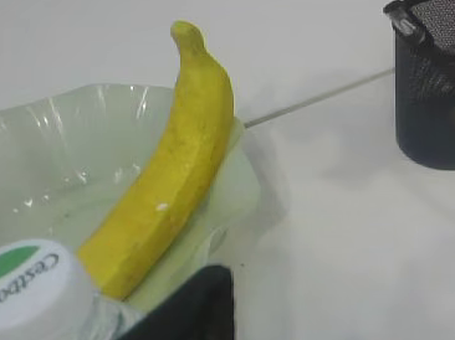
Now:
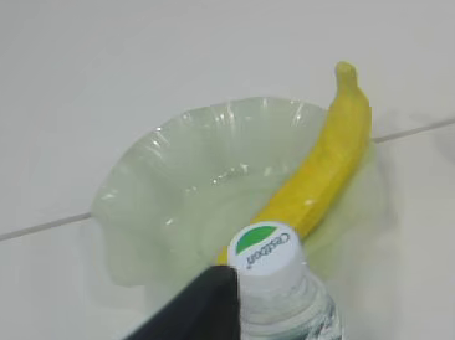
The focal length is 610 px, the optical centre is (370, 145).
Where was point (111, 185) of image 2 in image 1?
out of view
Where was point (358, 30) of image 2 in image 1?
[223, 1]
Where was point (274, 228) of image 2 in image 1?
[33, 251]
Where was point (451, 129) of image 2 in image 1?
[340, 99]
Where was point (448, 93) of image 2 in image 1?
[332, 60]
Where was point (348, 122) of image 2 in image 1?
[201, 98]
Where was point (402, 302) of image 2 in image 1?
[296, 312]
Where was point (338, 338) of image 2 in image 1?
out of view
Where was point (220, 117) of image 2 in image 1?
[41, 115]
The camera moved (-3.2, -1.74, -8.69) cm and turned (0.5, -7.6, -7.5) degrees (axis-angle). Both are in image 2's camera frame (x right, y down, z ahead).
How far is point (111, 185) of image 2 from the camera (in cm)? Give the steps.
Same point in image 1: out of view, so can't triangulate
Depth ≈ 47.3 cm
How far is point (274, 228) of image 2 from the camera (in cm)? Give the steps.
Same point in image 1: (33, 251)
Lens distortion: small
Corrected for the turn = (33, 251) rotated by (-0.5, 7.6, 7.5) degrees = (121, 213)
Parallax in x = 121 - 274 = -153 px
Pixels from centre = 121 - 370 = -249 px
Depth = (focal length * move right - pixels from centre * move ahead) / parallax = (610 * (-3.2) - (-249) * (-8.69)) / (-153) = (-1952 - 2163.81) / (-153) = -4115.81 / (-153) = 26.9 cm
